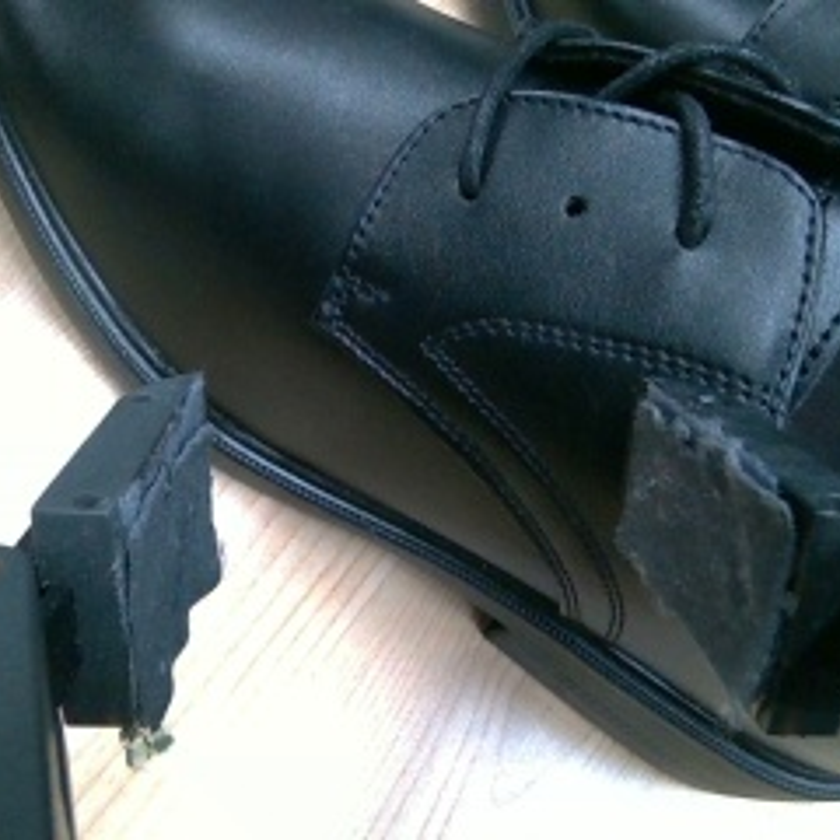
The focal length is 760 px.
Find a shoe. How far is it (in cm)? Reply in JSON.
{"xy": [432, 225], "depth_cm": 12.5}
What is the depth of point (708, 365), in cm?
10.9
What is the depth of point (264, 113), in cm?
13.8
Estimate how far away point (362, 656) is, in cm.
17.3
